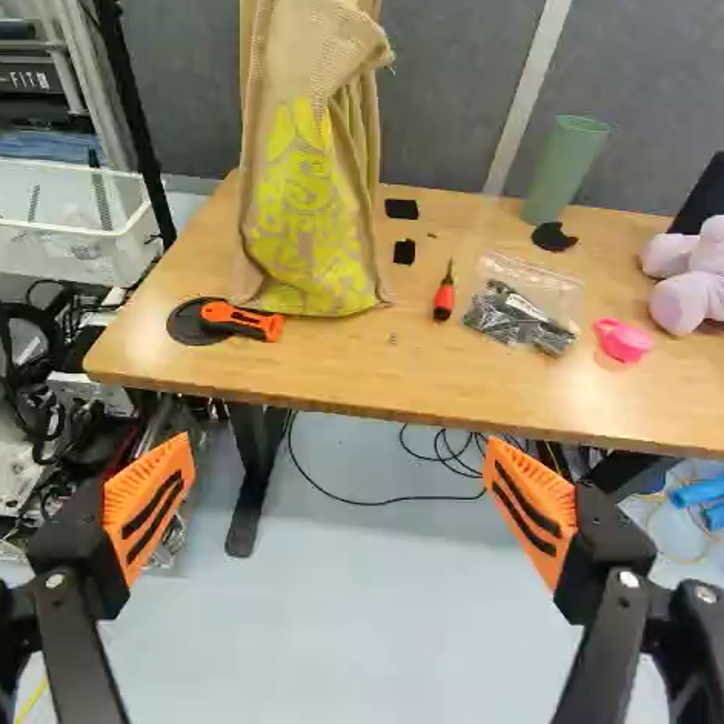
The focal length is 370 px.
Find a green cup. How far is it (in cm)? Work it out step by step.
Location: (577, 139)
Opposite edges: (540, 160), (582, 179)
Apparent size = sqrt((582 - 540)^2 + (179 - 160)^2) = 46 px
Real size: about 7.9 cm
Distance from the camera = focal length * real size / apparent size = 370 * 7.9 / 46 = 63.5 cm
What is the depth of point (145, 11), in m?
0.703
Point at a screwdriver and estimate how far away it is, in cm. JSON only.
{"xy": [443, 297], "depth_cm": 49.0}
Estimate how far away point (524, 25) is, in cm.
62.3
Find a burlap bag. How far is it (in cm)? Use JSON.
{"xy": [314, 43], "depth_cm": 25.2}
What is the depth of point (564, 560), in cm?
9.1
